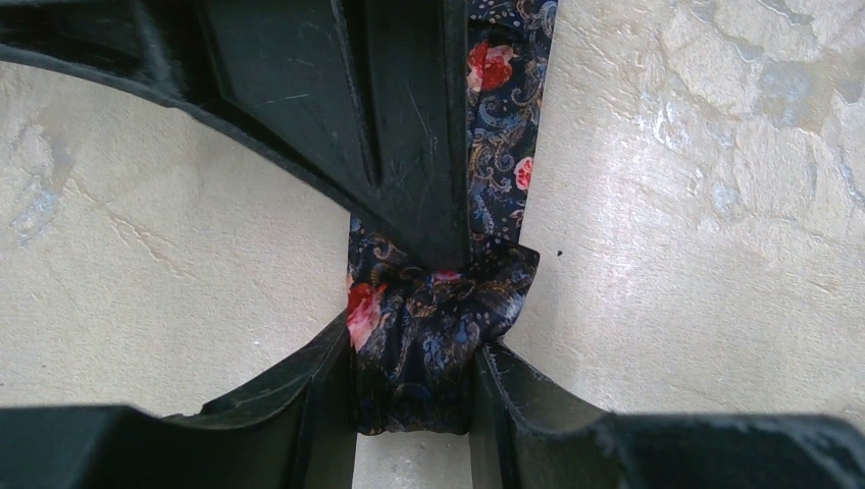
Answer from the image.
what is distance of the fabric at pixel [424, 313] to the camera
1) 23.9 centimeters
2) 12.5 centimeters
2
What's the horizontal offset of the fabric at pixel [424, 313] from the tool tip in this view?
Right by 0.4 centimeters.
